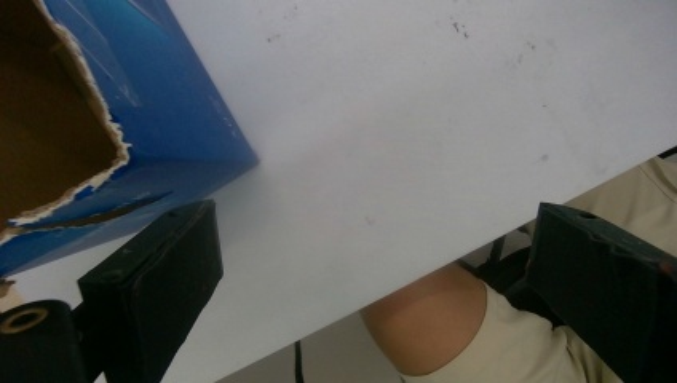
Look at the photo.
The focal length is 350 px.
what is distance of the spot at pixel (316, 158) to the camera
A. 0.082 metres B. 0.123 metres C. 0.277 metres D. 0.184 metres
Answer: C
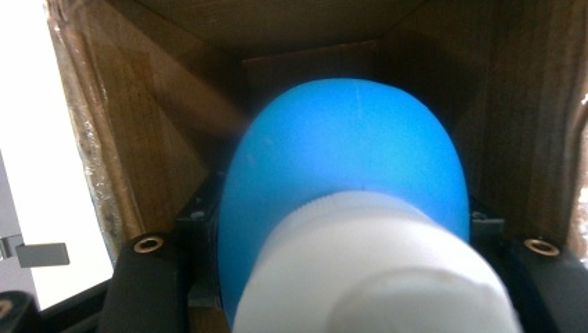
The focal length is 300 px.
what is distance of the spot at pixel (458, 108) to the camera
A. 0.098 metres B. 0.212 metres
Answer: A
